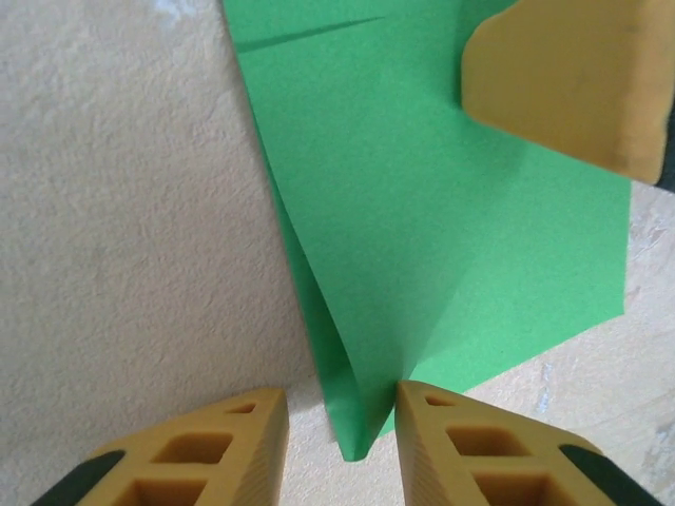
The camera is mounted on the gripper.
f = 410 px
How far forward is the sheet at x=443, y=242, measured from the fingertips along where the gripper points? Answer: About 2 centimeters
on the wrist cam picture how far up or down is the sheet at x=443, y=242 from where the fingers aim Answer: Up: 3 centimeters
Is the target, the sheet at x=443, y=242, left or right of where the fingers are? Answer: Right
